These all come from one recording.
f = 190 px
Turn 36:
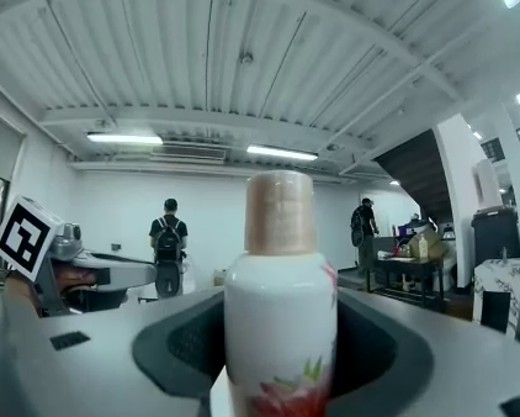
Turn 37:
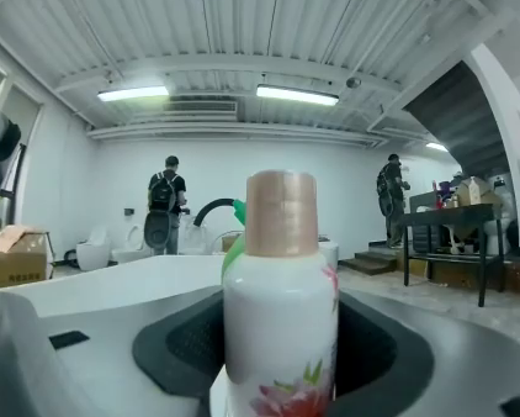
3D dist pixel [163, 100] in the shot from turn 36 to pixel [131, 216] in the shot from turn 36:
2.35 m
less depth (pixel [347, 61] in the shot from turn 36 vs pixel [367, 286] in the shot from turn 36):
pixel [347, 61] in the shot from turn 36
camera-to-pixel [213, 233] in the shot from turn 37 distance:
3.33 m
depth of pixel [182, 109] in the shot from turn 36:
2.18 m
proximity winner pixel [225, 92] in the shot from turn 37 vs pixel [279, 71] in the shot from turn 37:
pixel [279, 71] in the shot from turn 37
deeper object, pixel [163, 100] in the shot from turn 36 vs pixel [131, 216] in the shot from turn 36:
pixel [131, 216] in the shot from turn 36
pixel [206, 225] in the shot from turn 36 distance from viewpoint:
3.67 m
